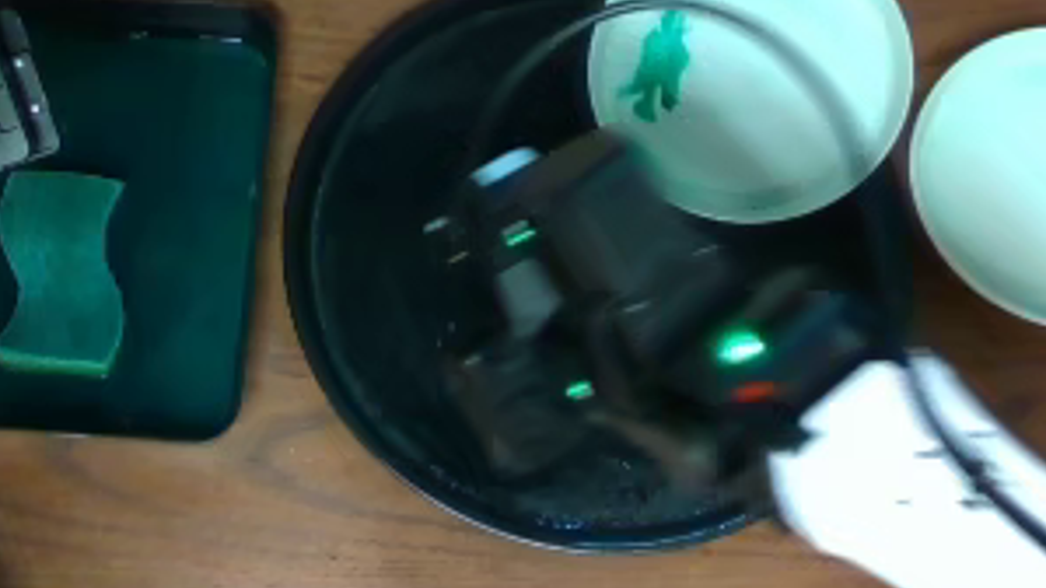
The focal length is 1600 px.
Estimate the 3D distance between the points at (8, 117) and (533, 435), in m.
0.273
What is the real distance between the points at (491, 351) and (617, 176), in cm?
14.1
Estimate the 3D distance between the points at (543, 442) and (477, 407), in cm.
3.5
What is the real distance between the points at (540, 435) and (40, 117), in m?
0.266
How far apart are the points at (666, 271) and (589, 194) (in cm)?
4.3
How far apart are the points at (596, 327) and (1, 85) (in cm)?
27.3
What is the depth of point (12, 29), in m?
0.707
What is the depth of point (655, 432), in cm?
58.2
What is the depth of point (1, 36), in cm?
70.7
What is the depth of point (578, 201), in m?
0.604
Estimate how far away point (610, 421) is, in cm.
68.8
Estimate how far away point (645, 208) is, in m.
0.611
